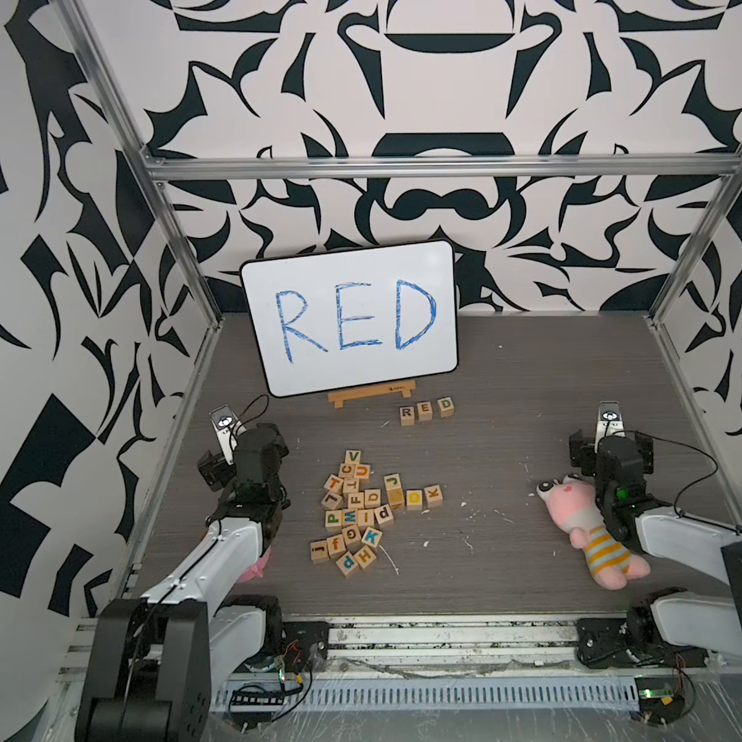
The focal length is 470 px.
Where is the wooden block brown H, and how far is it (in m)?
(364, 556), 0.819 m
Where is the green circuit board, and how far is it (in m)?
(655, 694), 0.723 m
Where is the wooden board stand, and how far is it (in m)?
(338, 397), 1.002 m
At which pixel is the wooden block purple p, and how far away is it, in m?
(384, 516), 0.866 m
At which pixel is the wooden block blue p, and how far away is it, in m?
(347, 562), 0.817 m
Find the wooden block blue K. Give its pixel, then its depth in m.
(371, 537), 0.841 m
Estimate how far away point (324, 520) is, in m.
0.863
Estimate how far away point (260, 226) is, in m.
1.067
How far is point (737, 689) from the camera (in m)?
0.722
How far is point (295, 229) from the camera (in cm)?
107.5
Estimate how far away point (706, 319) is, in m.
1.082
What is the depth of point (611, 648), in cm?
74.8
